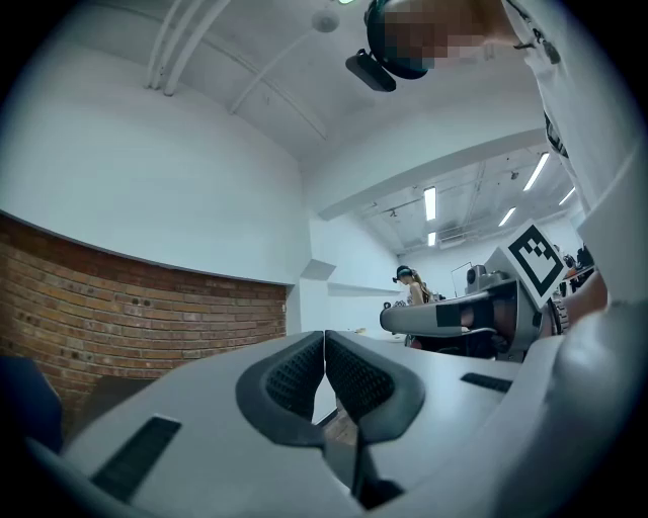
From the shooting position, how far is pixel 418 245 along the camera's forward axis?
509.5 cm

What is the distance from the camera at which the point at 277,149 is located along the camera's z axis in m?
1.764

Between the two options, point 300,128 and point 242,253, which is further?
point 300,128

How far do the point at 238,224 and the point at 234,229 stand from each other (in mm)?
60

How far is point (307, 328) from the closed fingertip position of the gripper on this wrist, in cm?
144.1

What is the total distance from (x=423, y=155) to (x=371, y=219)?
2627 millimetres

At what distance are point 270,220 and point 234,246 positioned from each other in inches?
18.84

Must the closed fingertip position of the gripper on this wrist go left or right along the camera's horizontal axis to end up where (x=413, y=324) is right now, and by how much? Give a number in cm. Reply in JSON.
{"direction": "right", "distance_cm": 7.4}

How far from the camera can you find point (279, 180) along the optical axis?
1.664m

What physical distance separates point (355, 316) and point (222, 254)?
91.87 inches

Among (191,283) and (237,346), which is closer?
(191,283)

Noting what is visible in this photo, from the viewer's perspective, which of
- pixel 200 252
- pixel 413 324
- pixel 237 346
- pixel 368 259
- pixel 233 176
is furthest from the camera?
pixel 368 259

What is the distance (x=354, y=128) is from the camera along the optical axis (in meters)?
1.572

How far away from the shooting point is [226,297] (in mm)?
1069

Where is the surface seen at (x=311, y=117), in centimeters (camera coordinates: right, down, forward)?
(-13.1, -174.7, 156.6)

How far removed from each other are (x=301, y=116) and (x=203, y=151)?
121.2cm

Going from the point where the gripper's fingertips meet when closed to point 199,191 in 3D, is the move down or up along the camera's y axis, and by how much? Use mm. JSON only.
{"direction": "up", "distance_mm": 524}

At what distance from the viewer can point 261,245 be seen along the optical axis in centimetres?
128.6

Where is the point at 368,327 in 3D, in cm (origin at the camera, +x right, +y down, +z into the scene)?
(93.5, 146.2, 287.3)

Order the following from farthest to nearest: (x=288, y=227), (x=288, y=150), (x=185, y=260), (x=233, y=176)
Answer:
(x=288, y=150)
(x=288, y=227)
(x=233, y=176)
(x=185, y=260)

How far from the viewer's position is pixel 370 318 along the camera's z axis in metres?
3.036

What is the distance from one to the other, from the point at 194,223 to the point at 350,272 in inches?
85.50

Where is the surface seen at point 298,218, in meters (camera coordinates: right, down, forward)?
(-0.274, -0.433, 1.748)

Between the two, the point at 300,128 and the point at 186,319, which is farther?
the point at 300,128

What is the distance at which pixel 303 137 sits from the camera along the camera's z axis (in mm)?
1737

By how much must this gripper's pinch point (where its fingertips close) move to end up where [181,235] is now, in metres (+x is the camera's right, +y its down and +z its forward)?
(-0.906, -0.182, 0.673)

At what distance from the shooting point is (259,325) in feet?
4.047
